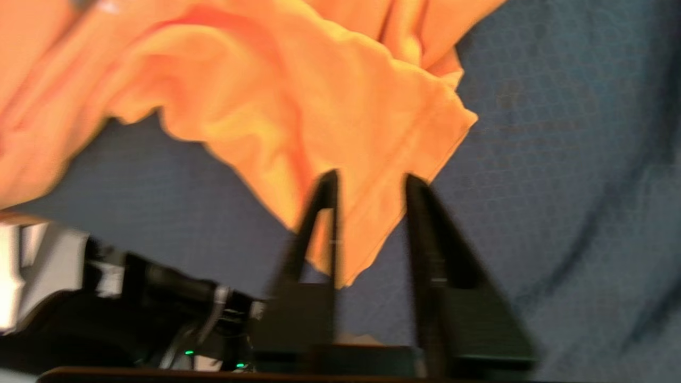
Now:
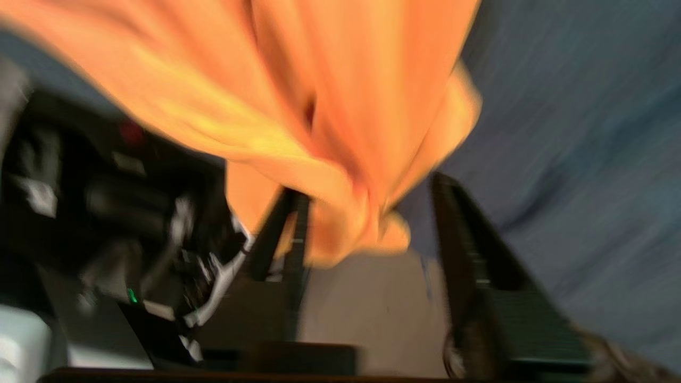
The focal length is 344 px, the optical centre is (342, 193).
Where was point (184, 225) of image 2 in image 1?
[227, 289]
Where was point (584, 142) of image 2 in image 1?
hidden
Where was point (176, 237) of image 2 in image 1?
[221, 297]
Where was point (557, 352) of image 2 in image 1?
on the gripper
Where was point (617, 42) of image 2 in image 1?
[507, 258]
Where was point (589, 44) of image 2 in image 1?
[491, 259]
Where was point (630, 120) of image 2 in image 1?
[524, 298]
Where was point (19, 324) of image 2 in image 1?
out of view
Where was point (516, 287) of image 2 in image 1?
on the gripper
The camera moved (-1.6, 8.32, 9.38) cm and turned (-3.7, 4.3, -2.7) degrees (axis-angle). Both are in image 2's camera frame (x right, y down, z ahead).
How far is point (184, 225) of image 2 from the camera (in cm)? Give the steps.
In image 1: (227, 289)
Lens distortion: small
Corrected for the turn = (227, 289) rotated by (3.7, -4.3, 2.7) degrees = (196, 262)
Shift in y = 262 - 225 = 37 px
Pixels from centre = 262 - 193 = 69 px
Depth = (focal length * move down - pixels from centre * move ahead) / shift = (344 * 8.32 - 69 * 9.38) / 37 = (2862.08 - 647.22) / 37 = 2214.86 / 37 = 59.9 cm
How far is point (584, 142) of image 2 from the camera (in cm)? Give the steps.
In image 1: hidden, so can't triangulate
Estimated depth ~ 13.3 cm
